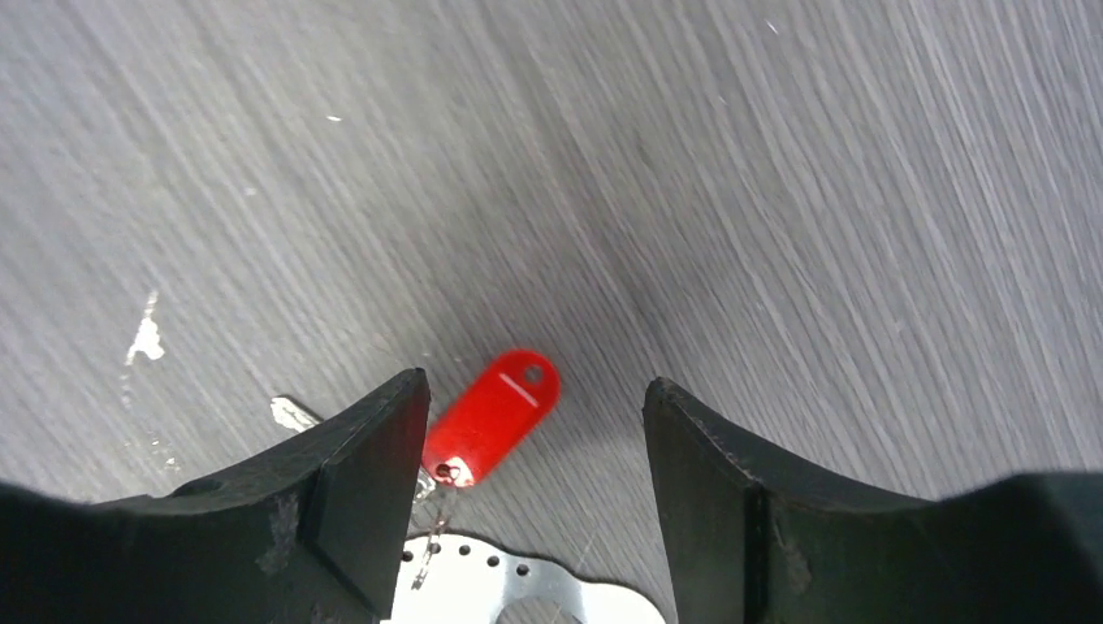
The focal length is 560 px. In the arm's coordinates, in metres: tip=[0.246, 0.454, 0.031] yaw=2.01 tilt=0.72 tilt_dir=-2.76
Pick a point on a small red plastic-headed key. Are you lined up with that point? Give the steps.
Small red plastic-headed key: pixel (494, 416)
Where the gripper would land if lowered vertically: (531, 374)
Gap right in the image ≈ -0.010 m
Gap up in the image ≈ -0.012 m
Image right, in the arm's axes = (cos(yaw), sin(yaw)) = (cos(2.01), sin(2.01)) = (-0.425, 0.905)
Image up, in the arm's axes = (-sin(yaw), cos(yaw)) = (-0.905, -0.425)
Move = gap right × image right + gap up × image up = -0.010 × (-0.425, 0.905) + (-0.012) × (-0.905, -0.425) = (0.015, -0.004) m
Goal = tip + move = (0.246, 0.454) + (0.015, -0.004) = (0.261, 0.450) m
Length of the move = √(0.015² + (-0.004)²) = 0.016 m
Lined up (within 0.02 m)? 0.016 < 0.02, so yes
